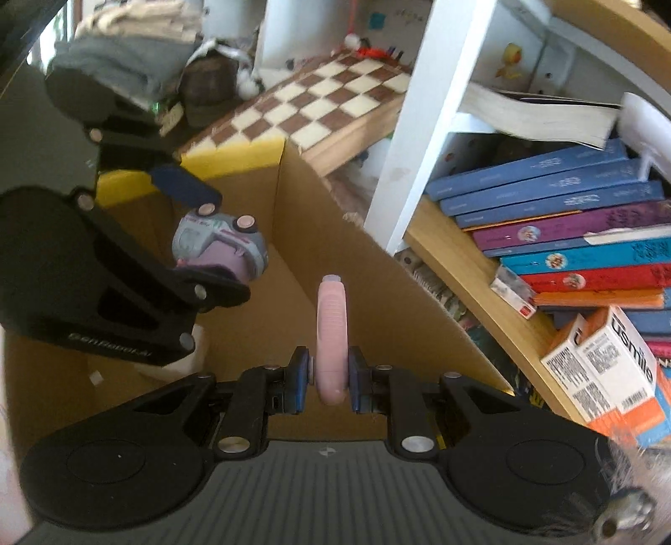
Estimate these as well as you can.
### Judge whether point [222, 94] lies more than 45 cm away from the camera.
no

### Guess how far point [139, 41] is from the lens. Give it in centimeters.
25.7 cm

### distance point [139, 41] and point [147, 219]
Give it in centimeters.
27.9 cm

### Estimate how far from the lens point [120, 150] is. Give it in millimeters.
112 mm

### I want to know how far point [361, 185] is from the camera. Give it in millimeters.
395 mm

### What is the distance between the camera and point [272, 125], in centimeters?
29.8 cm

